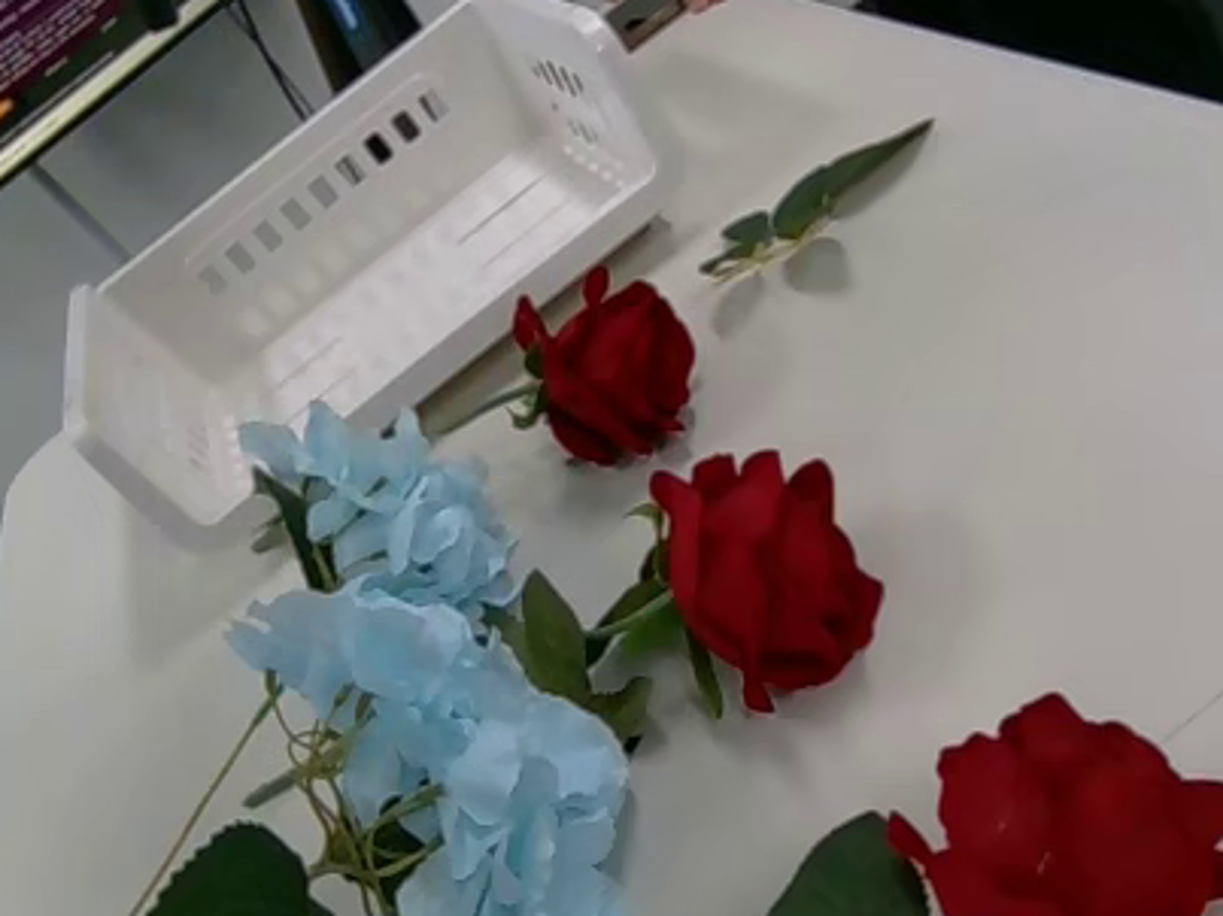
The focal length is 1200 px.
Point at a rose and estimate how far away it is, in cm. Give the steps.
Pixel: (626, 374)
Edges: (586, 277), (635, 452)
Span in the image = √((635 − 586)² + (452 − 277)²) = 182 px
True span ≈ 8.6 cm
Distance from the camera = focal length × true span / span in the image = 1200 × 8.6 / 182 = 56.7 cm
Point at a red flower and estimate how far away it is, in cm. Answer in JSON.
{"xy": [1097, 872], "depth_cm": 25.9}
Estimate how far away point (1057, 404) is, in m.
0.449
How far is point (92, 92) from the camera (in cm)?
177.2
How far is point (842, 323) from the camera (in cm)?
55.2
